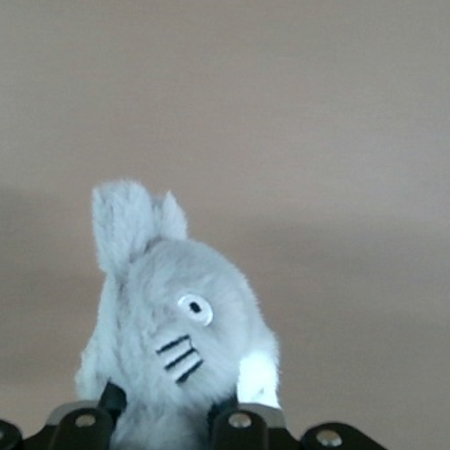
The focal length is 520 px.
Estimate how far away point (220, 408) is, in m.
0.129
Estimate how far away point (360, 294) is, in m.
0.346
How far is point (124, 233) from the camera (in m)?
0.144
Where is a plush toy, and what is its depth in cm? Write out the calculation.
Location: (183, 340)
Edge pixels: (84, 350), (276, 350)
Size in pixels = 276 - 84 = 192 px
True size ~ 5.1 cm
Depth = focal length * true size / size in pixels = 520 * 5.1 / 192 = 13.8 cm
